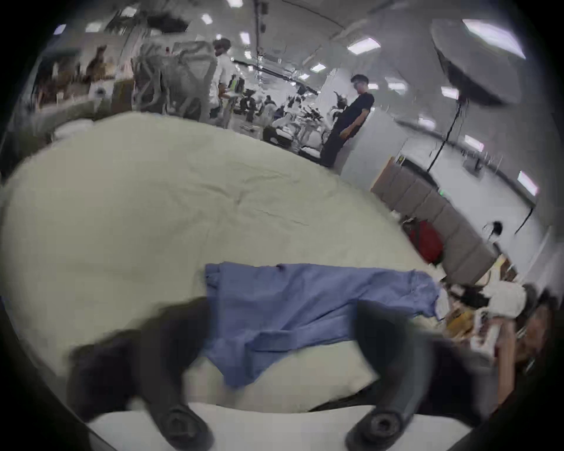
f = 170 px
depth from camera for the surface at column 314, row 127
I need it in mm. 3332
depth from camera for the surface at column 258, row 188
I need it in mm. 446
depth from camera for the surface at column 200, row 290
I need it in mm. 177
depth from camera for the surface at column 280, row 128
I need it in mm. 3520
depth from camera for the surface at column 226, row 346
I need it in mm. 138
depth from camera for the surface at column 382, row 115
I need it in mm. 2443
